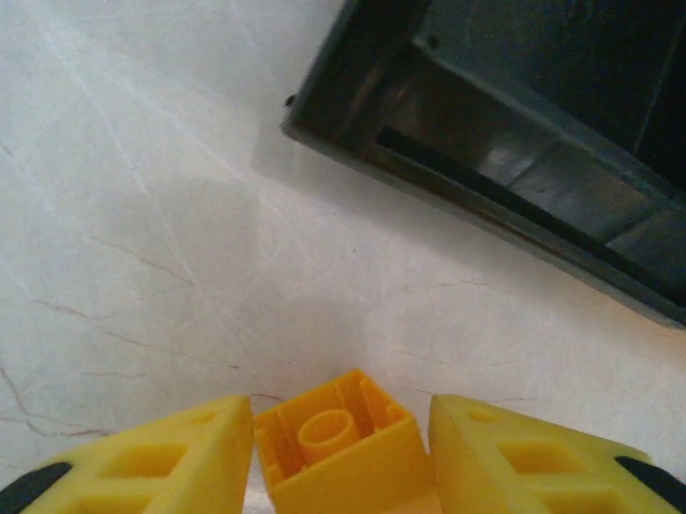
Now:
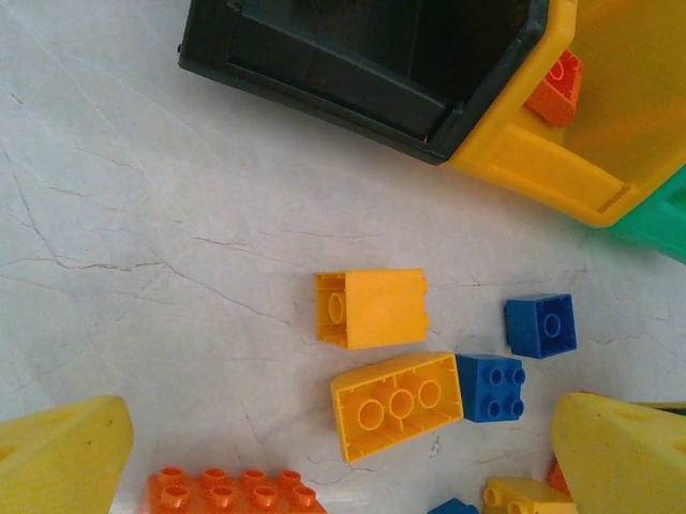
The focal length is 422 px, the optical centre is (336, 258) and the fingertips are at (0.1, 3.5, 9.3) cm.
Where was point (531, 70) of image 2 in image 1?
out of view
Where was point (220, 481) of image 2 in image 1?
out of view
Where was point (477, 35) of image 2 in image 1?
out of view
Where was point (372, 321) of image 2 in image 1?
out of view
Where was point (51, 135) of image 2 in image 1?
[52, 211]
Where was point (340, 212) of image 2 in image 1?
[486, 360]
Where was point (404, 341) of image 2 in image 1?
out of view
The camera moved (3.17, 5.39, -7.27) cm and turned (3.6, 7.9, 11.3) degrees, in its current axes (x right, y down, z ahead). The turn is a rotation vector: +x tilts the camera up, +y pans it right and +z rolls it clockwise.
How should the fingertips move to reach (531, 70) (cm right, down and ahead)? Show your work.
In image 1: out of view, so can't triangulate
Depth ≈ 16.5 cm
Right of the camera ≈ 7.7 cm
Down from the camera ≈ -7.5 cm
From the fingertips = (right, down, depth) - fingertips = (7.7, -7.5, 16.5) - (0.1, 3.5, 9.3) = (7.6, -11.0, 7.2) cm
Between the fingers? no
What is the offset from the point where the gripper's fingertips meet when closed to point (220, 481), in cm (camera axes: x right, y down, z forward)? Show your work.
In image 1: out of view, so can't triangulate
Depth ≈ 15.9 cm
Right of the camera = (x - centre x) · depth / focal length = (220 - 336) · 15.9 / 422 = -4.4 cm
Down from the camera = (y - centre y) · depth / focal length = (481 - 258) · 15.9 / 422 = 8.4 cm
From the fingertips = (right, down, depth) - fingertips = (-4.4, 8.4, 15.9) - (0.1, 3.5, 9.3) = (-4.5, 4.9, 6.6) cm
Between the fingers? no
